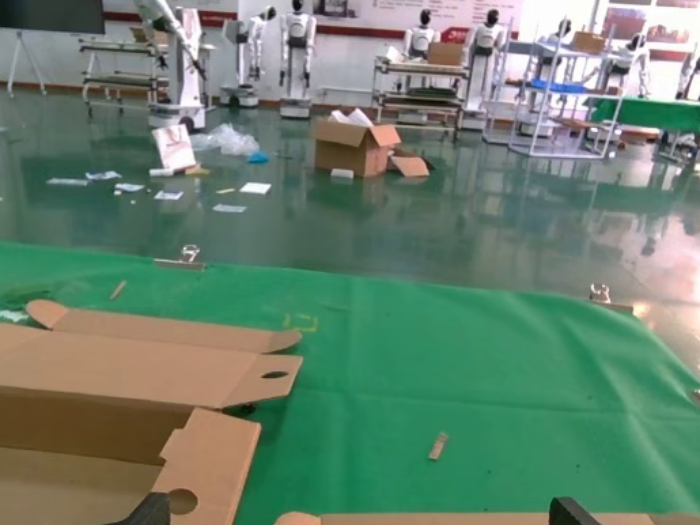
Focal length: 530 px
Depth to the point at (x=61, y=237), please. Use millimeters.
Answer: 2680
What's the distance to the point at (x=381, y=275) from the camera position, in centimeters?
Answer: 261
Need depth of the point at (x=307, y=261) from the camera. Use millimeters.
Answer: 2693
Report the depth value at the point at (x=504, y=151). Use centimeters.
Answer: 502
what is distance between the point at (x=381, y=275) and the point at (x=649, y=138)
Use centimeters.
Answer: 439
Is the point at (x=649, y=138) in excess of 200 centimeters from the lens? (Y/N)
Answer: Y
